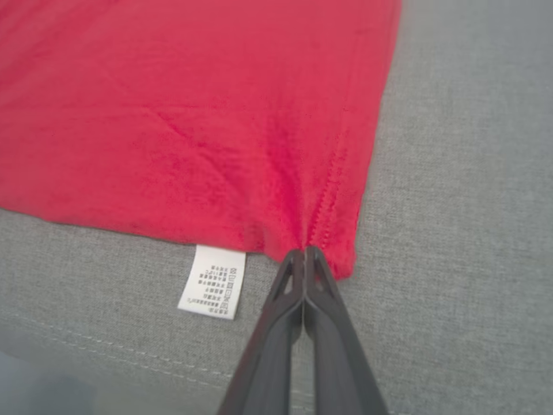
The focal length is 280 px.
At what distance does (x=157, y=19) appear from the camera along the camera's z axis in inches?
8.00

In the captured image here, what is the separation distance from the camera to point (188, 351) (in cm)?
12.1

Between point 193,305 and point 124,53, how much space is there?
170 mm

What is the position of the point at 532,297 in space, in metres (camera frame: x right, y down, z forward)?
(0.096, 0.033, 0.095)

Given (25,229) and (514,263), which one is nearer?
(514,263)

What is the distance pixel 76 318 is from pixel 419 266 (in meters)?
0.161

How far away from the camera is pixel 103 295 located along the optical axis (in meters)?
0.141

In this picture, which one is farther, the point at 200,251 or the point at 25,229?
the point at 25,229

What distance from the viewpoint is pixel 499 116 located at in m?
0.125

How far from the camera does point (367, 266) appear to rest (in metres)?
0.114

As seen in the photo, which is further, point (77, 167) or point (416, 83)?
point (77, 167)

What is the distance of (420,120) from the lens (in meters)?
0.132

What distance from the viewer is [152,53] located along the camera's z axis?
7.50 inches

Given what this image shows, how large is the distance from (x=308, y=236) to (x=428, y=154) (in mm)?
66

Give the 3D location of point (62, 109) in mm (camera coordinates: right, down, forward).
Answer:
(-132, -61, 189)

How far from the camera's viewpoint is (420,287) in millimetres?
106

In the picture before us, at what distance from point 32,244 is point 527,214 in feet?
0.790

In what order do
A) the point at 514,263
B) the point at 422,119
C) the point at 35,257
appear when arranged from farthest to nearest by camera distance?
the point at 35,257 > the point at 422,119 > the point at 514,263

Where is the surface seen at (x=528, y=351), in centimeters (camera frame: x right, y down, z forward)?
(9.1, 5.2, 9.0)

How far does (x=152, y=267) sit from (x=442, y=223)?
0.131 meters

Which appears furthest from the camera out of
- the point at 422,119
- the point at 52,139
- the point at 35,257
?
the point at 52,139

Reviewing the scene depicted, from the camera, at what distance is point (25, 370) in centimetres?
14.1

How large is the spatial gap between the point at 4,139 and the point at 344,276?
224mm
